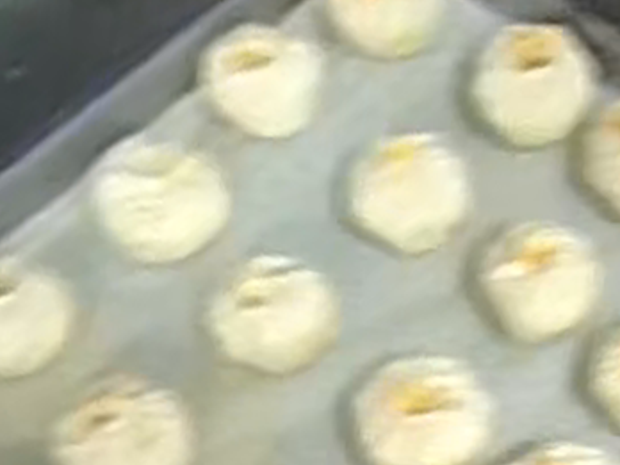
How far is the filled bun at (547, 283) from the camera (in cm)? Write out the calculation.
Opposite edges: (475, 280), (603, 280)
True size ≈ 6.2 cm
Size in pixels = 603 − 475 = 128 px
Focal length ≈ 1430 px
Distance = focal length × true size / size in pixels = 1430 × 6.2 / 128 = 69.3 cm
